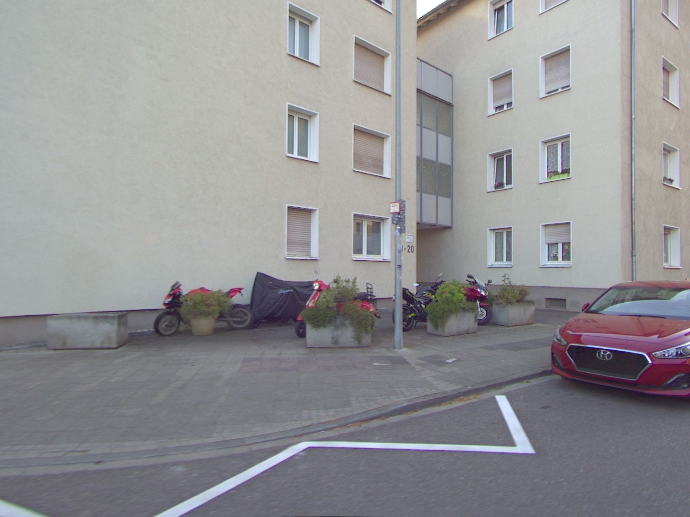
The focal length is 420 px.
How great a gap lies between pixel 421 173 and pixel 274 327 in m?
11.3

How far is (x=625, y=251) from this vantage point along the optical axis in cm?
1467

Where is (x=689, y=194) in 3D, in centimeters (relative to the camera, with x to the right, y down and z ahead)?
(1549, -276, 1954)

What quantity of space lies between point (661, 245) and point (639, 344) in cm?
1596

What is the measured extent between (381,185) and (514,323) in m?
6.04

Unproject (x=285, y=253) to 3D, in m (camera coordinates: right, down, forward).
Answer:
(-1.65, -0.13, 11.70)

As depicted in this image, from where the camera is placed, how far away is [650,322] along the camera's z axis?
555cm

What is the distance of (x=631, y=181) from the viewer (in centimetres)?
1503

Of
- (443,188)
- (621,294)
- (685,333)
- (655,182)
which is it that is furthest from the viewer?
(443,188)

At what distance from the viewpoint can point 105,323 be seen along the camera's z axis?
7.55 meters

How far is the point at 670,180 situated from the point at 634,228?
4.59 m

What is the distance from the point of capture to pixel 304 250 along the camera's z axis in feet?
41.3

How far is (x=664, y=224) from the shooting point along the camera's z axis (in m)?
17.2

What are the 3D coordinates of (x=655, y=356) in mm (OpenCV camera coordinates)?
(3625, 1104, 5046)

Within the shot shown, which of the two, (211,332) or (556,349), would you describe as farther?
(211,332)

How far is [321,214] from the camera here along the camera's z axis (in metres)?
12.6

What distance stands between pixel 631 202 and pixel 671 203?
397 cm

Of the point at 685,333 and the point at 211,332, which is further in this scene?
the point at 211,332

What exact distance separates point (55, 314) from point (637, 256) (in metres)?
17.3

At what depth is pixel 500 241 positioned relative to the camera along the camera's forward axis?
18067 millimetres

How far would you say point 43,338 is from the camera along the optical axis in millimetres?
7755

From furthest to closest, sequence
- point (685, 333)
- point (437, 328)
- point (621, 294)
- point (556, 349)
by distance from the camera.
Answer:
point (437, 328) > point (621, 294) > point (556, 349) > point (685, 333)

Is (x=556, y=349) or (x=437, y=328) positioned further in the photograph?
(x=437, y=328)
